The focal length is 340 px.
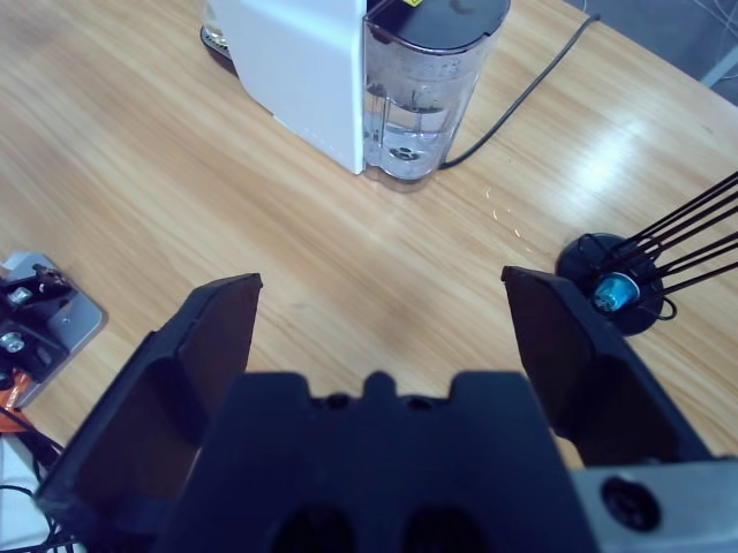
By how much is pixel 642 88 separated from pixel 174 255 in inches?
23.81

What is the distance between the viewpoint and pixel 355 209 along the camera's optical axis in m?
0.369

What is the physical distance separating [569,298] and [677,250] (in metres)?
0.402

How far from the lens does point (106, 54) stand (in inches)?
16.28

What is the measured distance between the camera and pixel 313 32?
247mm

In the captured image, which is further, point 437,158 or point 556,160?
point 556,160

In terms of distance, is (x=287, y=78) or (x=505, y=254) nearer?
(x=287, y=78)

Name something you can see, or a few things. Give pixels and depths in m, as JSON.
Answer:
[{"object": "black capsule stand", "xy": [639, 316], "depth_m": 0.340}, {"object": "white coffee machine", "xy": [301, 70], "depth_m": 0.293}]

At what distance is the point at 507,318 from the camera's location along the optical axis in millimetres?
342

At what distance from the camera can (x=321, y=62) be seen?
267 mm

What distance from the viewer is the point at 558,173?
395 millimetres

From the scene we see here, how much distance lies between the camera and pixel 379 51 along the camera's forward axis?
0.232 meters

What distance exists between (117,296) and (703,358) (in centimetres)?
58.5

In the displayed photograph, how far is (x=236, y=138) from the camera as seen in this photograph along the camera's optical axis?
0.387 meters

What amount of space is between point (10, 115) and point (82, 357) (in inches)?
12.76

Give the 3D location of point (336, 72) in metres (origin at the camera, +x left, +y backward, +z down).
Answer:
(0.033, -0.265, -0.172)

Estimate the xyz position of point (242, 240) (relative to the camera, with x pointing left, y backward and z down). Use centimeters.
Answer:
(13.9, -35.2, -5.4)

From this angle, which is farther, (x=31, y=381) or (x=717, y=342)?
(x=717, y=342)
